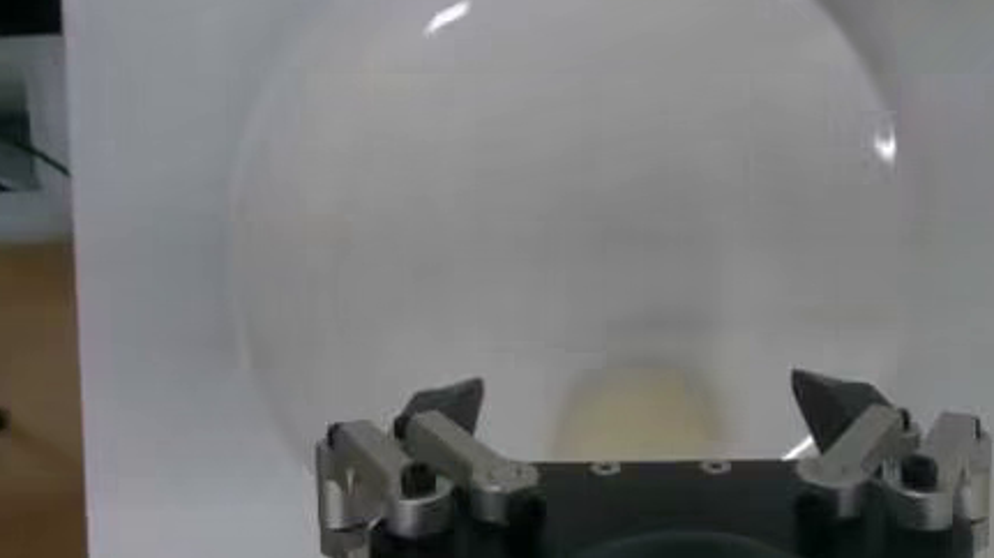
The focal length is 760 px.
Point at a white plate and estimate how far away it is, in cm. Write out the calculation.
Location: (563, 194)
Endpoints: (238, 178), (893, 178)
Size in pixels = 893 - 238 = 655 px
Actual size: about 30.4 cm
Depth = focal length * actual size / size in pixels = 760 * 30.4 / 655 = 35.3 cm
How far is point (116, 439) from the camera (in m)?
0.343
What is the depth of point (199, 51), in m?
0.352
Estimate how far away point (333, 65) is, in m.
0.340
